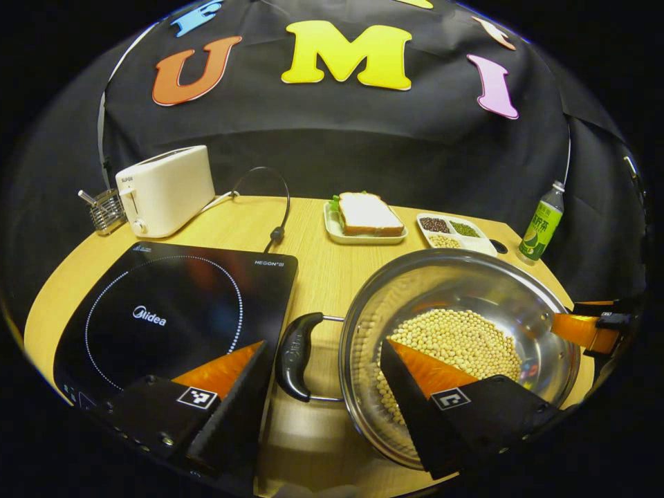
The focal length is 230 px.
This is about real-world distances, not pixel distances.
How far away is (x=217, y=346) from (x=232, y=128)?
0.579 metres

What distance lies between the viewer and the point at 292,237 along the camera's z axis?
358 mm

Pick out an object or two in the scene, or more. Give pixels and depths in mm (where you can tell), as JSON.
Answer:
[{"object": "white toaster", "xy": [164, 191], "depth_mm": 286}, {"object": "black induction cooktop", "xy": [168, 312], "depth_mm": 154}, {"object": "green bottle", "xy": [541, 224]}, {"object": "wire utensil holder", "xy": [102, 211]}, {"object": "sandwich", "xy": [365, 217], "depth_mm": 354}, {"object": "steel pot", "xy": [445, 284], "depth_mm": 222}]

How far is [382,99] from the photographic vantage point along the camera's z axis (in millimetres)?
434

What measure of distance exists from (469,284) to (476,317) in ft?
0.152

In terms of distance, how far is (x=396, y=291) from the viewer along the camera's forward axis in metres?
0.201

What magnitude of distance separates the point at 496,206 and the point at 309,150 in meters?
0.598

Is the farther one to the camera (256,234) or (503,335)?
(256,234)

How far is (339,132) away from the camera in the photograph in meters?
0.485

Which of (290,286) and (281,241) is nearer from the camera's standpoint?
(290,286)

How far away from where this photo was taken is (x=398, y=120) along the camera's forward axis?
1.516 feet

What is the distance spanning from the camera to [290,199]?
49.3cm

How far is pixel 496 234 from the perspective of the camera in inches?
16.17

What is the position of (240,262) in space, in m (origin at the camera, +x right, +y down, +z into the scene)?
(-0.102, 0.017, 0.230)

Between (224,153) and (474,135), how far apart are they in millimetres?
703

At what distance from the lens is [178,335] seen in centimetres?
13.7

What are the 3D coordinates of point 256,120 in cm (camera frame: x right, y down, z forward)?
(-19.5, -37.8, 45.7)

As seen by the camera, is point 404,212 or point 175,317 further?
point 404,212
